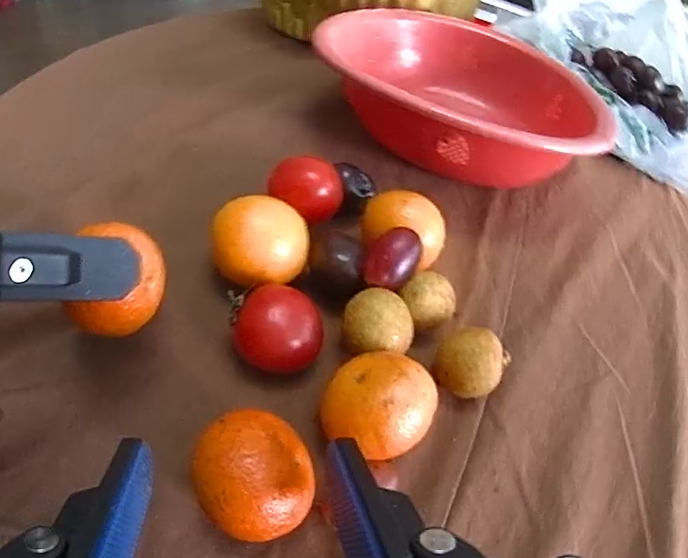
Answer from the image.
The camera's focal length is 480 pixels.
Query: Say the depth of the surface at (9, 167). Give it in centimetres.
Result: approximately 23.7 centimetres
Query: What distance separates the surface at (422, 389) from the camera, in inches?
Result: approximately 5.7 inches
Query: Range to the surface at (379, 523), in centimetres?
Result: approximately 8.0 centimetres
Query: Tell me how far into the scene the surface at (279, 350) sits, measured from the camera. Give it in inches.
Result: approximately 6.3 inches
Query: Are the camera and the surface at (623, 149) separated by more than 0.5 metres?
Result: nope
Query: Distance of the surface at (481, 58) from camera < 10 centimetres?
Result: nope
